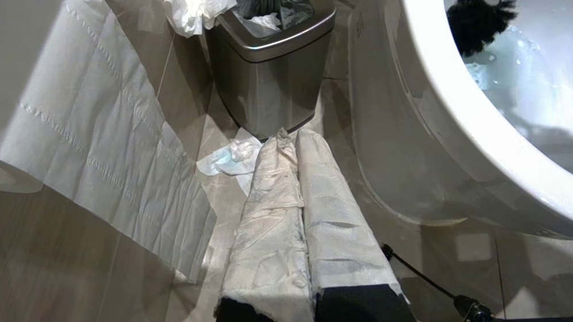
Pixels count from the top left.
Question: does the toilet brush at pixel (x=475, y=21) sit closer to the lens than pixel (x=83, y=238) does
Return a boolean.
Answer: false

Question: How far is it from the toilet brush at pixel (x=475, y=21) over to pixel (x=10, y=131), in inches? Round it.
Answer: 26 in

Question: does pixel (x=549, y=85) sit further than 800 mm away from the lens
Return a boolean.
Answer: false

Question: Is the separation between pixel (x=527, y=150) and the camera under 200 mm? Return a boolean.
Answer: false

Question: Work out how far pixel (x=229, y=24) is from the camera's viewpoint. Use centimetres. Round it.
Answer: 59 cm

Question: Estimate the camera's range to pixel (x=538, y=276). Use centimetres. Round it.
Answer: 74 cm

